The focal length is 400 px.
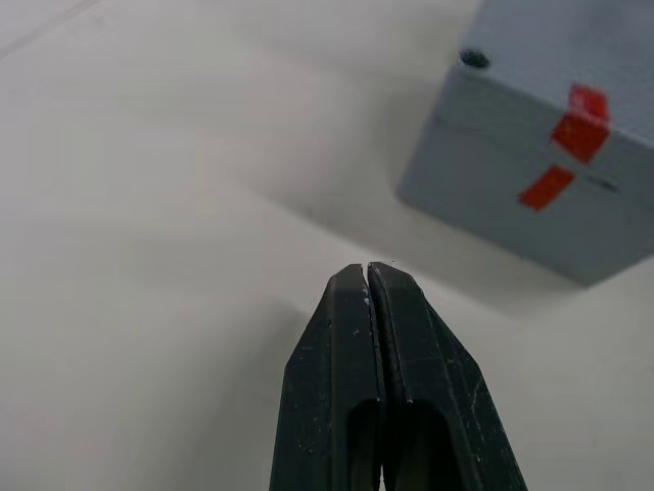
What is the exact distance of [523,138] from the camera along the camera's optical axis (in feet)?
0.351

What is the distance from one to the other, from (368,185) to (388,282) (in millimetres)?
76

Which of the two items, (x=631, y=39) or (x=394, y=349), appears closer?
(x=394, y=349)

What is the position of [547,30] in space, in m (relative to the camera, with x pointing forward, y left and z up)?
(0.109, -0.061, 0.059)

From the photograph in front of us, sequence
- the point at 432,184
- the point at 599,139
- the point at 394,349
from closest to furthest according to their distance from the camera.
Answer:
the point at 394,349, the point at 599,139, the point at 432,184

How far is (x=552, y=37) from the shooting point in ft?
0.353

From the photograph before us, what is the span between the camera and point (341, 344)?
0.065 meters

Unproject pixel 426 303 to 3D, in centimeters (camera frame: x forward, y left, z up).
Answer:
(7.3, -1.8, -1.1)

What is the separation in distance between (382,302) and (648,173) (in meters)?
0.079

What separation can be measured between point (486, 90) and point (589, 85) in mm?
25

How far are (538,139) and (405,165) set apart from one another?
0.056 meters

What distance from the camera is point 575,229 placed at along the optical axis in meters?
0.121

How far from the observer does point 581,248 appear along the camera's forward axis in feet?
0.414

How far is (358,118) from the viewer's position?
0.163 meters

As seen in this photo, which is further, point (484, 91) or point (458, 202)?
point (458, 202)

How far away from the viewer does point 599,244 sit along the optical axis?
0.400 ft

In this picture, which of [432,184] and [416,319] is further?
[432,184]

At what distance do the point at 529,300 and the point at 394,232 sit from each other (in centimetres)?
5.0

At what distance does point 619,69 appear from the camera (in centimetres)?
10.5

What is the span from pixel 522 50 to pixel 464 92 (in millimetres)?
18

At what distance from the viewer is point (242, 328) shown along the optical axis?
0.378ft

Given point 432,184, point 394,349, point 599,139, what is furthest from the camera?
point 432,184

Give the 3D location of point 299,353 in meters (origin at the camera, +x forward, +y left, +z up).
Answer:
(0.066, 0.004, -0.018)
